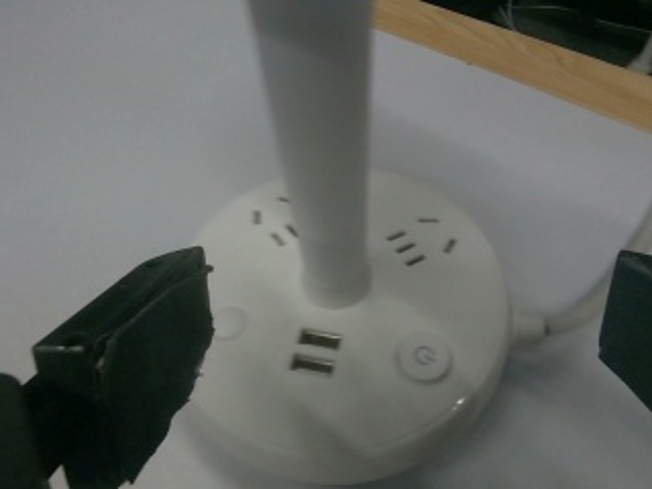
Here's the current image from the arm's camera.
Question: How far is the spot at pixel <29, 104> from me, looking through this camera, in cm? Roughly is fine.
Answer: 28

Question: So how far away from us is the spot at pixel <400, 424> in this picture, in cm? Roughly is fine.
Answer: 12

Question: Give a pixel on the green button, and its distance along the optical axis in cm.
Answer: not in the image

